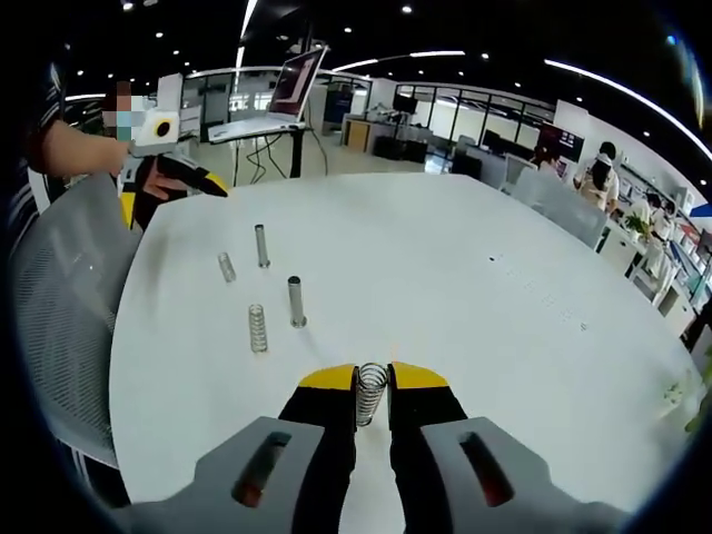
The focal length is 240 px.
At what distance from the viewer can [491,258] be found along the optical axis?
0.388 m

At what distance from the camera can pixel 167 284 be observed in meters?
0.231

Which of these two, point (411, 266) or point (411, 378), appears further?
point (411, 266)

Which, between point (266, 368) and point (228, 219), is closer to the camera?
point (266, 368)

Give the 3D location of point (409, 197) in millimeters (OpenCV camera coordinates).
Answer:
(117, -172, 585)

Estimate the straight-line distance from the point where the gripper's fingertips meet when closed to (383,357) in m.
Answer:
0.087

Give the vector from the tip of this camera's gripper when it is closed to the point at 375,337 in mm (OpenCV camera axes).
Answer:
(7, 11, 100)

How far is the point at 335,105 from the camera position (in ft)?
15.981

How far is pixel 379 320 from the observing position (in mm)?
244

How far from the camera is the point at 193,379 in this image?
0.149m

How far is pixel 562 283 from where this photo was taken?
0.357m

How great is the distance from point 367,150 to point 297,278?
5.226m

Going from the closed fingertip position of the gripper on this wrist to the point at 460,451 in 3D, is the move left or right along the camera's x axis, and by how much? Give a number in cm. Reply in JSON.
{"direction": "right", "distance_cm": 2.0}

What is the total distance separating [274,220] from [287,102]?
460mm

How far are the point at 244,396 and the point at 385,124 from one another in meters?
5.484

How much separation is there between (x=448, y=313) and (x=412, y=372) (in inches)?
7.29

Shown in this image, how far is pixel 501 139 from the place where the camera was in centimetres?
389.4

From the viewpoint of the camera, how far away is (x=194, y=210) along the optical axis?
401 mm

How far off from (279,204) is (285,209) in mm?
34

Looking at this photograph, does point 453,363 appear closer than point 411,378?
No

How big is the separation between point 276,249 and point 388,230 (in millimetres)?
195

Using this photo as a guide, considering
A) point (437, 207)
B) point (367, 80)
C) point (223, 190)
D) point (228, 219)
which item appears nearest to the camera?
point (223, 190)

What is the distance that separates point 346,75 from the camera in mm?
4662

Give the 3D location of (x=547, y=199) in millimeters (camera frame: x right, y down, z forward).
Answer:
(753, -265, 728)

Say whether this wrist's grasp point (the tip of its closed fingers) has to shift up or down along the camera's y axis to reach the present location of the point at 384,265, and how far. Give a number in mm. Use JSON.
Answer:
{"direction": "up", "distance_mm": 60}

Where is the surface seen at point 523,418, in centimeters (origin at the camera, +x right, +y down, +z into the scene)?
(15.3, 14.9, 15.1)

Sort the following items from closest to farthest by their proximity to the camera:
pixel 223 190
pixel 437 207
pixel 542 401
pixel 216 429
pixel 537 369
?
pixel 216 429, pixel 542 401, pixel 537 369, pixel 223 190, pixel 437 207
